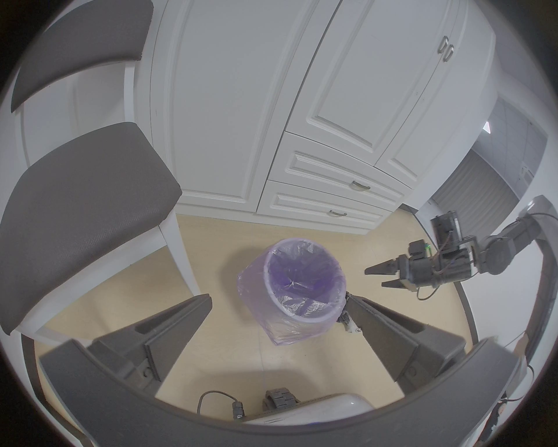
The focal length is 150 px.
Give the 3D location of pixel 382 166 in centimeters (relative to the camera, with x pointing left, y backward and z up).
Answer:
(-43.3, -53.3, 24.1)

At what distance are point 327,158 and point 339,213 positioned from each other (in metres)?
0.332

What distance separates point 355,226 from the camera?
857mm

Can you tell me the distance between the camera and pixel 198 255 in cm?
53.5

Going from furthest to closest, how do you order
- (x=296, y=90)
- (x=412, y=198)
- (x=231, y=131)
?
1. (x=412, y=198)
2. (x=231, y=131)
3. (x=296, y=90)

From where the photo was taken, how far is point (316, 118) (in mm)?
382

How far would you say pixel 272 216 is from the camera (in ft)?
2.326

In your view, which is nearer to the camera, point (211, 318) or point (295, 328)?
point (295, 328)

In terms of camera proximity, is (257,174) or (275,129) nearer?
(275,129)

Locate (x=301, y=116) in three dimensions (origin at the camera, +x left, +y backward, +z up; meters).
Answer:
(-0.064, -0.374, 0.309)

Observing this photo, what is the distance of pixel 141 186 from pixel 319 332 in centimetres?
42.0

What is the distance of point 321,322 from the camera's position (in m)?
0.289

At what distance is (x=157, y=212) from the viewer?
128 mm

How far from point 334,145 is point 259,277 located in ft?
1.536

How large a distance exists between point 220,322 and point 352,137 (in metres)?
0.751

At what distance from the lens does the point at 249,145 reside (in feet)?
1.395

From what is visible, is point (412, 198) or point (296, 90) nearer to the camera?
point (296, 90)

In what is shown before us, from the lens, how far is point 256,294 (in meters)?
0.328

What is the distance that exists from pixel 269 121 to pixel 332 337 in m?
0.782

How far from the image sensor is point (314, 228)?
82.9cm

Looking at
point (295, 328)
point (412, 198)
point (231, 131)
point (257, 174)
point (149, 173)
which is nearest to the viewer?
point (149, 173)

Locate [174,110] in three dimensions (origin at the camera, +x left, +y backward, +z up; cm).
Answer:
(28.6, -29.9, 31.0)

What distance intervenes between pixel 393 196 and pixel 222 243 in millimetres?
884
